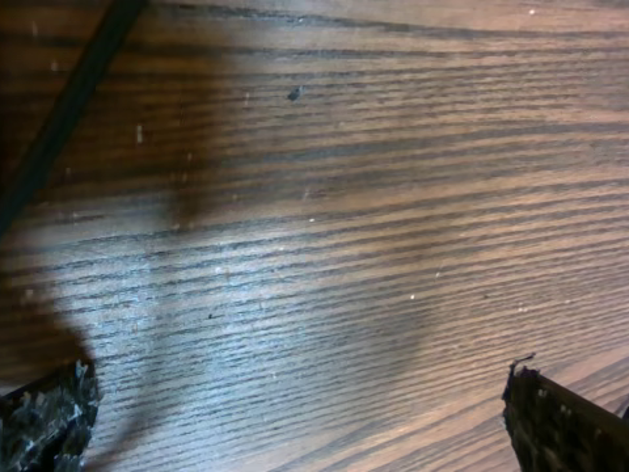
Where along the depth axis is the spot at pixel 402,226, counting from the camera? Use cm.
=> 10.6
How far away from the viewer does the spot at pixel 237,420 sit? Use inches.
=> 4.6
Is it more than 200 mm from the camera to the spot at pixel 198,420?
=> no
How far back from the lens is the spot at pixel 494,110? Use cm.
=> 10.0
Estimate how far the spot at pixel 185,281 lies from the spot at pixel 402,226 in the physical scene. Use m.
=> 0.053
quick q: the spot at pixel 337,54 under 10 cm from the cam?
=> yes
